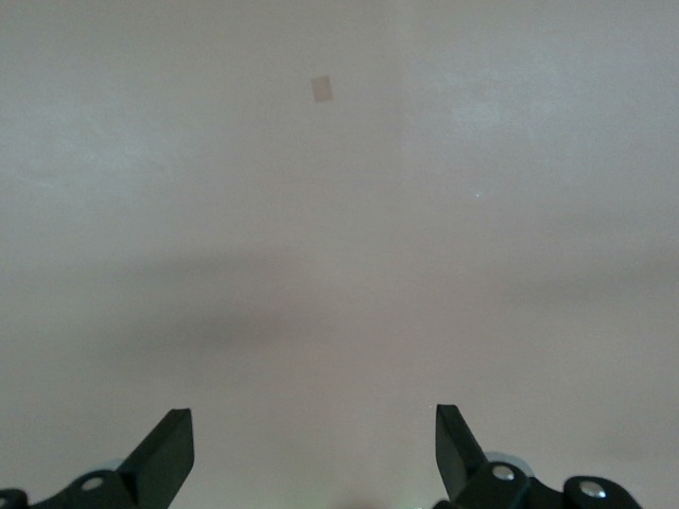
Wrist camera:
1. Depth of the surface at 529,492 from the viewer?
The depth is 0.099 m.
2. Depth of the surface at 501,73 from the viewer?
The depth is 0.518 m.
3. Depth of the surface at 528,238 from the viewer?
The depth is 0.562 m.
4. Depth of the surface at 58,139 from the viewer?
The depth is 0.538 m.
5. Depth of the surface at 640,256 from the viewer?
The depth is 0.566 m.
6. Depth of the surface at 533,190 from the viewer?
The depth is 0.548 m.
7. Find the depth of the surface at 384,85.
Roughly 0.522 m from the viewpoint.
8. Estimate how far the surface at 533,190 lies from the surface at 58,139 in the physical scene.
The distance is about 0.633 m.
